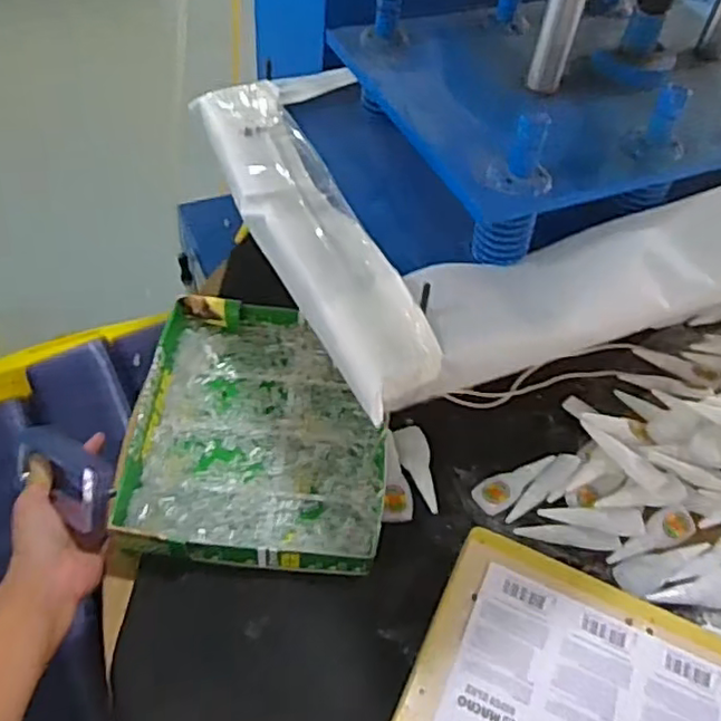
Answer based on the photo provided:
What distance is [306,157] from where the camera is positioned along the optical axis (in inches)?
24.45

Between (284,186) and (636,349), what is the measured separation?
1.309 ft

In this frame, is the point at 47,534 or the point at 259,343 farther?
the point at 259,343

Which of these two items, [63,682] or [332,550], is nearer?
[332,550]

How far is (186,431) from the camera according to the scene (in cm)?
63.8

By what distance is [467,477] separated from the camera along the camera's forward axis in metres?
0.630

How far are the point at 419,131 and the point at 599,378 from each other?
0.318m

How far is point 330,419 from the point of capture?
0.661m

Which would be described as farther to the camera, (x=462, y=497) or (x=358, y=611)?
(x=462, y=497)

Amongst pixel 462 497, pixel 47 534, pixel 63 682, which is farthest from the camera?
pixel 63 682

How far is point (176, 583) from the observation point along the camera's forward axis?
0.543 metres

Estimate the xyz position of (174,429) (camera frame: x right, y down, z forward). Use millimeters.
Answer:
(-167, 62, 639)

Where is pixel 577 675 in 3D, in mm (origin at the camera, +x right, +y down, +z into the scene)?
(153, 222, 500)

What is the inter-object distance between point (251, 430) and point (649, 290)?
0.360m

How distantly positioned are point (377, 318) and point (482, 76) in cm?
26.5

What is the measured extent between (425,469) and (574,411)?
0.516 feet

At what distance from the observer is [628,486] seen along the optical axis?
2.019ft

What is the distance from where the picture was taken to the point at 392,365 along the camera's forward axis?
0.509 m

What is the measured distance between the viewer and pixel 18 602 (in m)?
0.491

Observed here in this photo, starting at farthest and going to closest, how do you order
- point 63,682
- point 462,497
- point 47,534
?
point 63,682 → point 462,497 → point 47,534

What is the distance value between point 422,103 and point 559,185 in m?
0.135

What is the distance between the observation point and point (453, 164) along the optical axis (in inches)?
21.40

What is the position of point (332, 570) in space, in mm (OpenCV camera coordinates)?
(-22, 166, 560)
